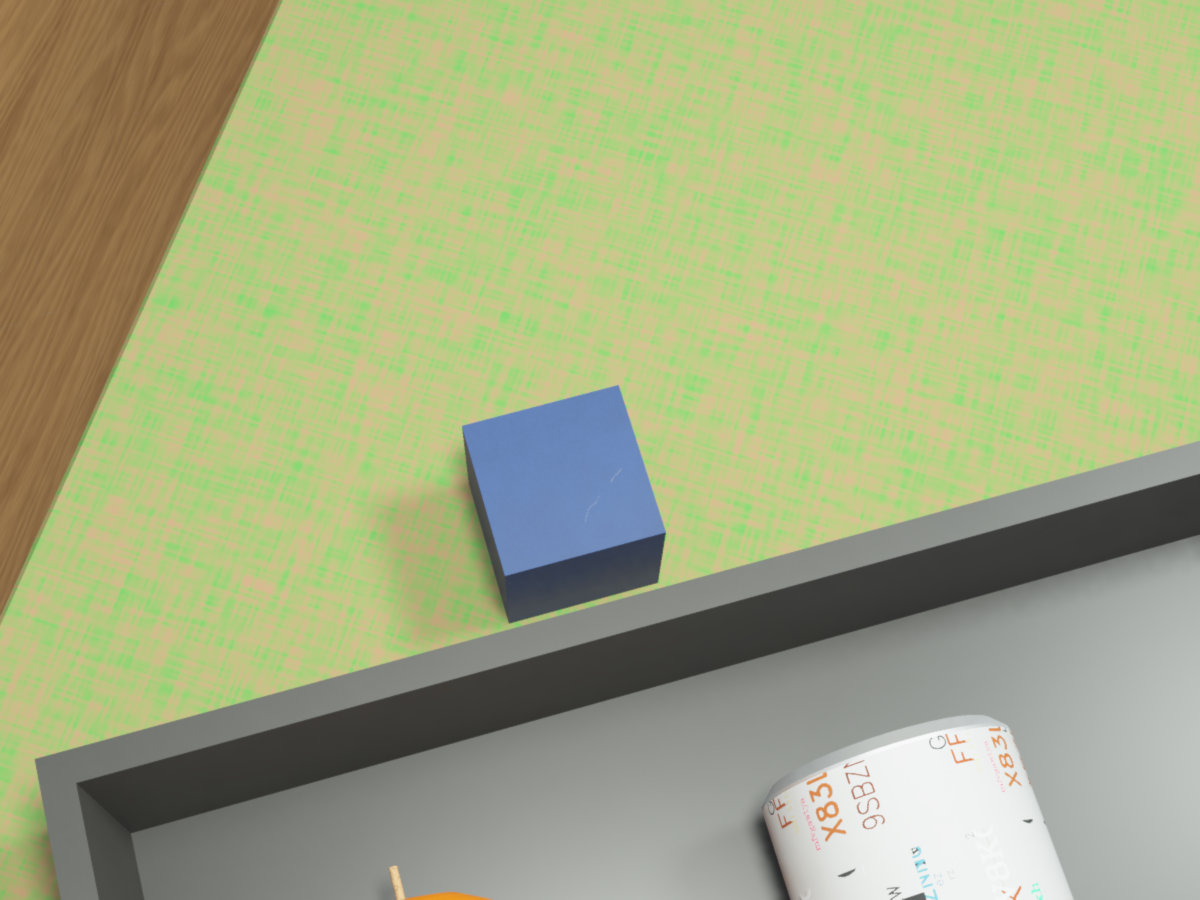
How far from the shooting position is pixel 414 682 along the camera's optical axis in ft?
1.744

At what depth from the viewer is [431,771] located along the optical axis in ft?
1.953

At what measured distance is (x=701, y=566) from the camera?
62.4 cm

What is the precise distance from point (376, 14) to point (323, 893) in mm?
309

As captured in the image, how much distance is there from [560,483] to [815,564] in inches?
3.26

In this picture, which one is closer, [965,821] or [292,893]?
[965,821]

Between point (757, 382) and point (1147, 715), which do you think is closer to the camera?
point (1147, 715)

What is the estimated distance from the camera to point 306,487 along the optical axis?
0.631 metres

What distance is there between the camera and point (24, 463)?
1.275 metres

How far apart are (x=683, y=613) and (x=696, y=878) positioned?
0.309ft

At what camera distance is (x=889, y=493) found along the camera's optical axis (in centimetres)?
63.5

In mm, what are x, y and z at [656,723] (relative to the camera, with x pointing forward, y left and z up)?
(602, -17, -84)

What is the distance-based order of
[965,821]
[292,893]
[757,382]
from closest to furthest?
[965,821] < [292,893] < [757,382]

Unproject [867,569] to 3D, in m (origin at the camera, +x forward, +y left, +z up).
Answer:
(0.551, -0.075, -0.034)

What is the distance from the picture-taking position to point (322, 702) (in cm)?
52.9

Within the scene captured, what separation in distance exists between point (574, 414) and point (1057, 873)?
191mm

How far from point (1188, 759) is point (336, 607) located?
26.7 centimetres

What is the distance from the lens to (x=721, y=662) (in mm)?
602

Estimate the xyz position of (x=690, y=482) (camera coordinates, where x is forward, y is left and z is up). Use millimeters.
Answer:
(635, -29, -10)

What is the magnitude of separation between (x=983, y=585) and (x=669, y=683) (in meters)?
0.102

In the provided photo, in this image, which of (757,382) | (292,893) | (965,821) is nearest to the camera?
(965,821)

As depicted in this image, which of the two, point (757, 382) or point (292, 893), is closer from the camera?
point (292, 893)

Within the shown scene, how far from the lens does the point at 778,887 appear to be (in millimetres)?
585
